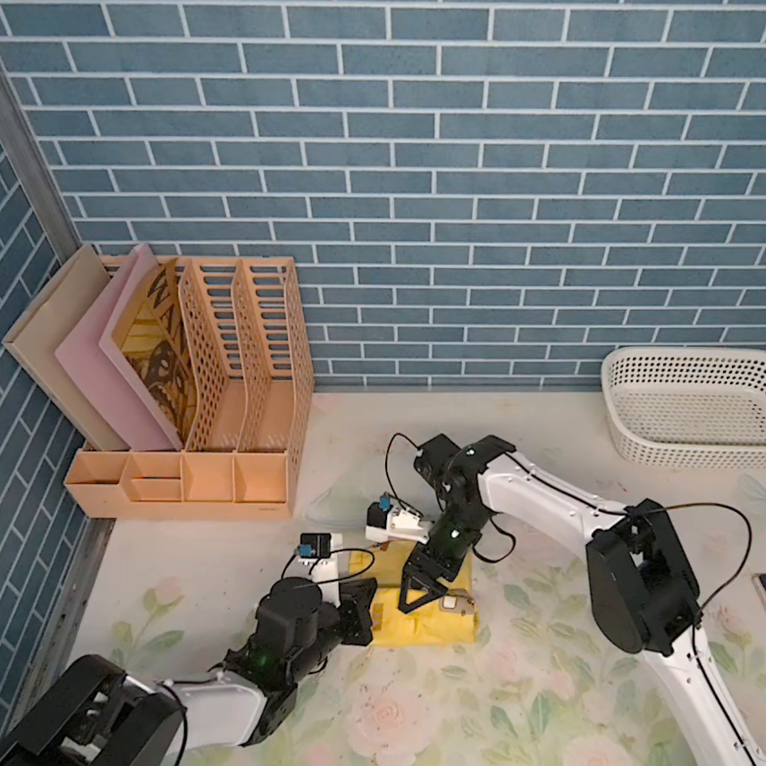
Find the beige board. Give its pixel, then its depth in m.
(35, 340), 0.883 m
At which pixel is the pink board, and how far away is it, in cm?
(96, 356), 87.2 cm
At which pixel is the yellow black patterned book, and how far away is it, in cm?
(154, 334), 100.6 cm
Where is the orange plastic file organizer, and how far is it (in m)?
(247, 450), 1.088 m
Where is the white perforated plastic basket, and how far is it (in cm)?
(669, 410), 120.0 cm
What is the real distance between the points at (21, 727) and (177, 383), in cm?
67.0
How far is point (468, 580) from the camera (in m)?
0.98
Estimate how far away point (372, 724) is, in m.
0.85
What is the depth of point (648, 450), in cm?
106.5
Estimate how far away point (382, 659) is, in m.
0.90
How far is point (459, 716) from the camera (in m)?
0.86
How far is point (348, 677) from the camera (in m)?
0.89
